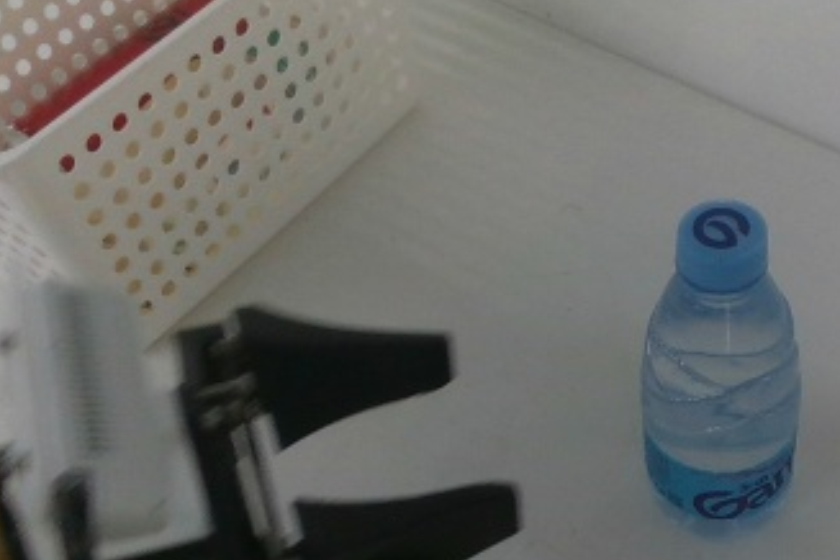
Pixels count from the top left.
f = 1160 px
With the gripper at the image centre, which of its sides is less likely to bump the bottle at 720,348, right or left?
Left.

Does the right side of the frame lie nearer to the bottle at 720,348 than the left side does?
Yes.

